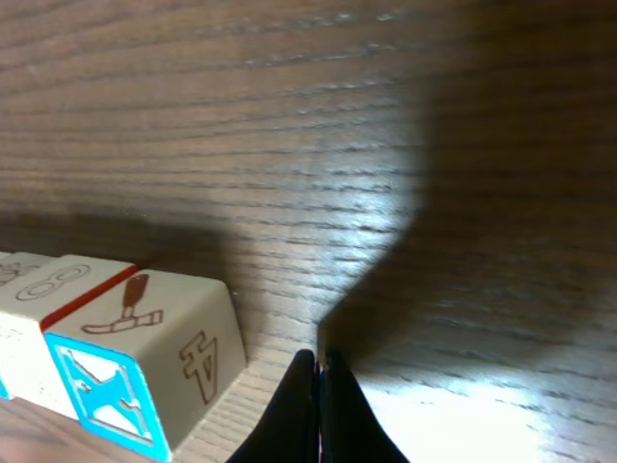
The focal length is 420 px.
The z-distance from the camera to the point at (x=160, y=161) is 9.7 centimetres.
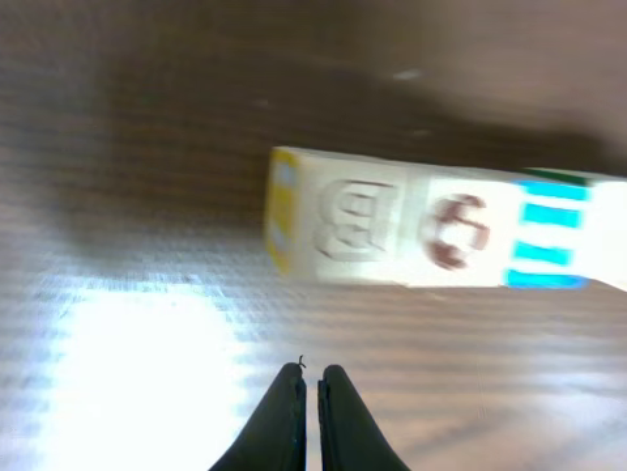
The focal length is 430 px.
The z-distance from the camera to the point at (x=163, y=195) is 12.4 centimetres.
